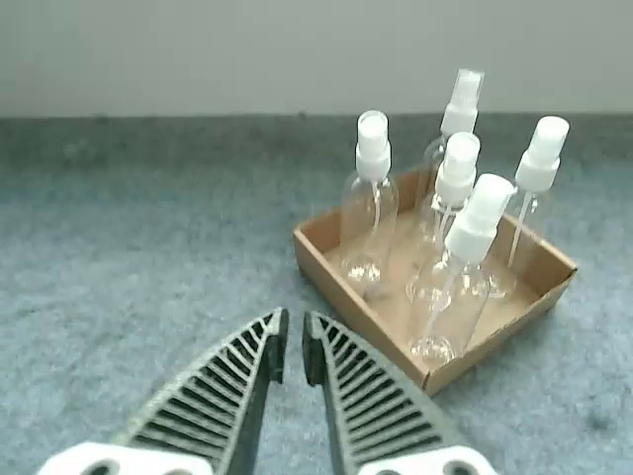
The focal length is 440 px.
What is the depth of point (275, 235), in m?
0.400
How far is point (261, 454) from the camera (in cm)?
27.5
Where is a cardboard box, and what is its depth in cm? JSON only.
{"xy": [546, 272], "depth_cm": 33.9}
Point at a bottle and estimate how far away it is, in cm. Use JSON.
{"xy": [370, 193], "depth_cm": 29.5}
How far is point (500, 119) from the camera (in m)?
0.530
